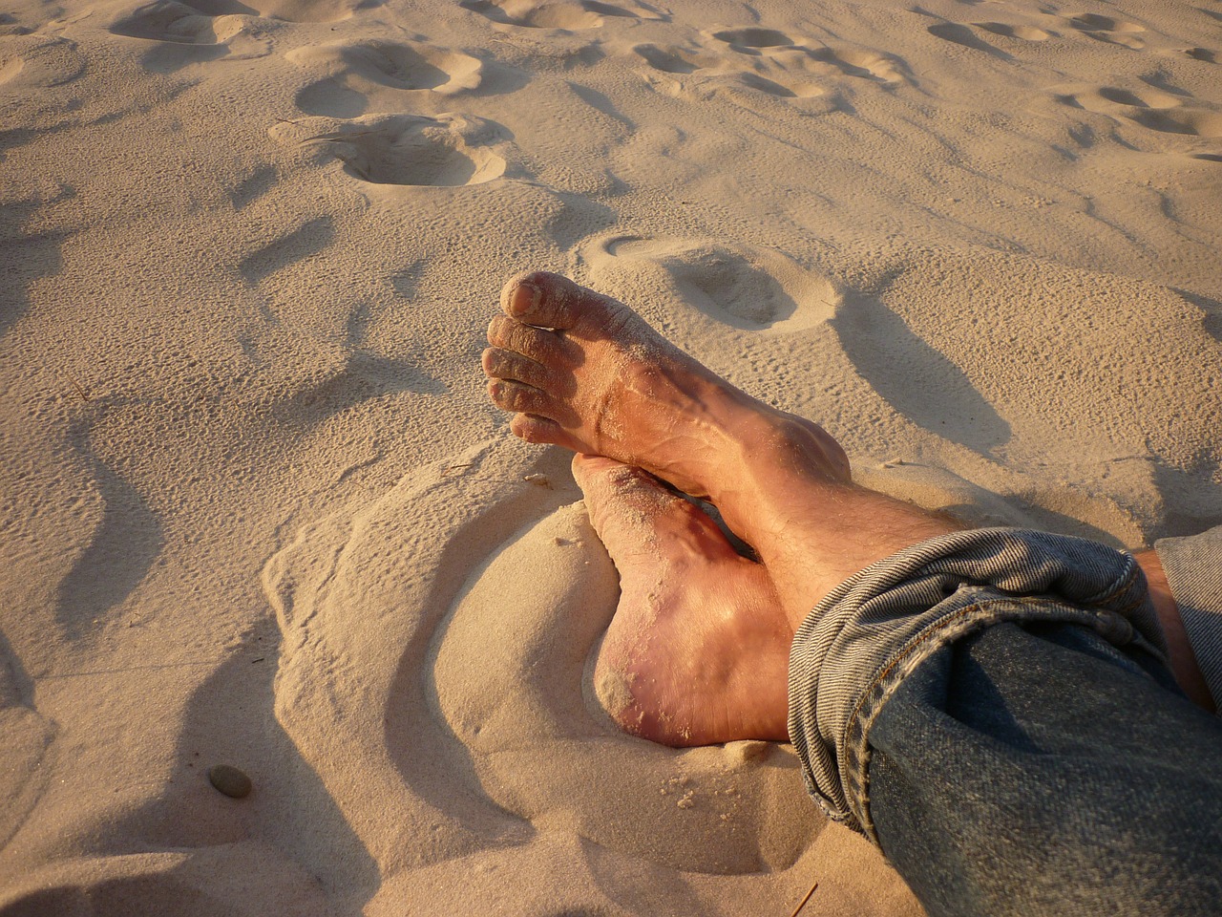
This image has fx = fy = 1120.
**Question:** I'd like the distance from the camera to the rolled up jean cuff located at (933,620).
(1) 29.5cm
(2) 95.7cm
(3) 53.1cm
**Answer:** 3

